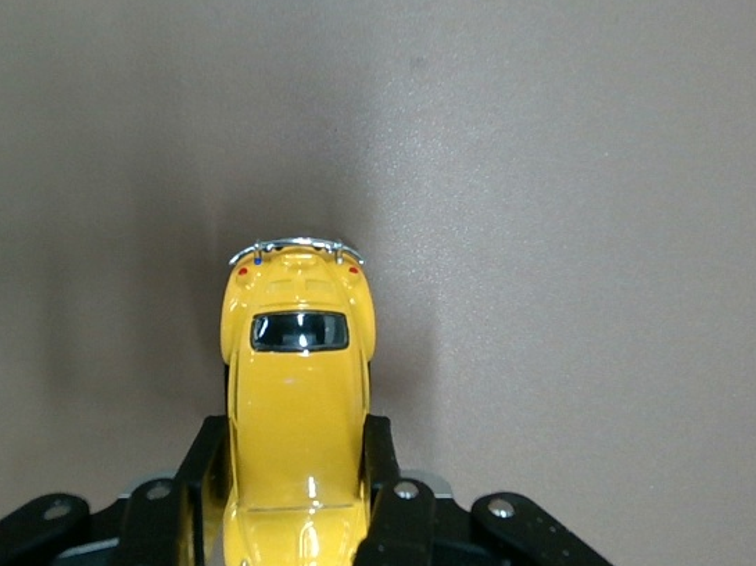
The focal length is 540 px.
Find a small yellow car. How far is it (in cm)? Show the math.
Location: (298, 333)
Opposite edges: (228, 403), (368, 403)
Apparent size = 368 - 228 = 140 px
Actual size ≈ 3.7 cm
Depth = focal length × actual size / apparent size = 540 × 3.7 / 140 = 14.3 cm
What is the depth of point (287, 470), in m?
0.140
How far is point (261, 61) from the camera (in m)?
0.165
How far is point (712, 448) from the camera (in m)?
0.181
